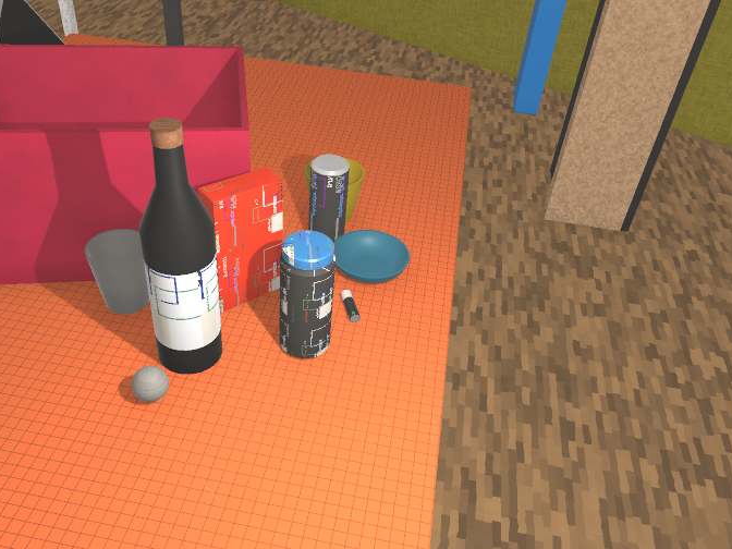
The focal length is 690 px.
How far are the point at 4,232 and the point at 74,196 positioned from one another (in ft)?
0.343

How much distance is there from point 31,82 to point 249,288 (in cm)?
45.2

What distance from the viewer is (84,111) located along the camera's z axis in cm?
101.3

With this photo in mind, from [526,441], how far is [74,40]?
1419 millimetres

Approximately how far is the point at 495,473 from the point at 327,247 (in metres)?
1.061

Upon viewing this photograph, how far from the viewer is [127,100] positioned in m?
1.014

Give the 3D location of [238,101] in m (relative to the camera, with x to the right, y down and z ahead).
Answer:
(-0.197, -0.265, 1.045)

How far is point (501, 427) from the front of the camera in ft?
5.674

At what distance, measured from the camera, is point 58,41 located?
131.3cm

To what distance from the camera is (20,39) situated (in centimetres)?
112.8

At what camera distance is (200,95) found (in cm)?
102.8

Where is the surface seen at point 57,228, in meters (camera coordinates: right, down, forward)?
(-0.386, -0.058, 0.844)

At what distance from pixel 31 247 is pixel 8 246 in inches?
1.06

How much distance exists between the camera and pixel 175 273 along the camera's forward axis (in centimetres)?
69.7

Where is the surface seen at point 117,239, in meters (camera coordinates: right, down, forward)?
(-0.316, -0.045, 0.859)

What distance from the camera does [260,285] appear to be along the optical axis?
0.898 meters

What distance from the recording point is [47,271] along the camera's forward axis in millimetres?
883

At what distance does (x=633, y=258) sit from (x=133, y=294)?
75.30 inches
